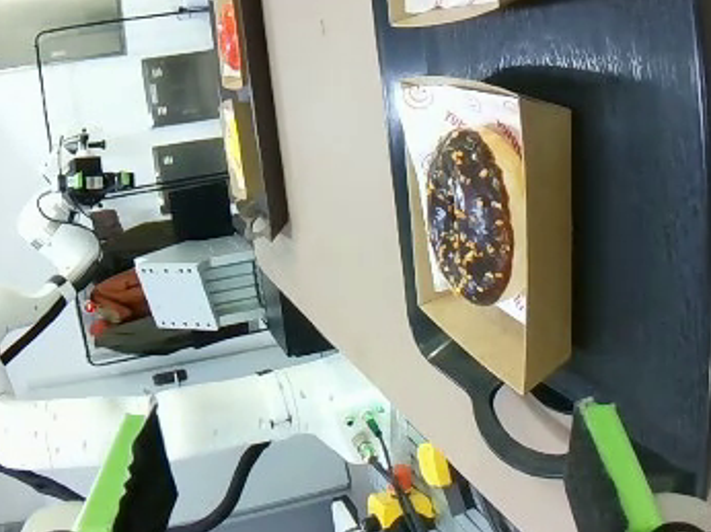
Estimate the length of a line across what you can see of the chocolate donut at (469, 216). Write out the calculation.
Physical size ≈ 9.2 cm
Opposite edges: (469, 128), (469, 300)
Size in the image = 300 − 128 = 172 px
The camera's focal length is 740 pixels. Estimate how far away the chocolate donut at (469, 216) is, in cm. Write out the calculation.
Depth = focal length × physical size ÷ size in the image = 740 × 9.2 ÷ 172 = 39.6 cm
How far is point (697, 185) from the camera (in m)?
0.258
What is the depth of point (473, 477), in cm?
52.8
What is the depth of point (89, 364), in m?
4.303
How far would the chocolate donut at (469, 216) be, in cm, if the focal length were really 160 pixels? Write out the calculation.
Depth = focal length × physical size ÷ size in the image = 160 × 9.2 ÷ 172 = 8.6 cm
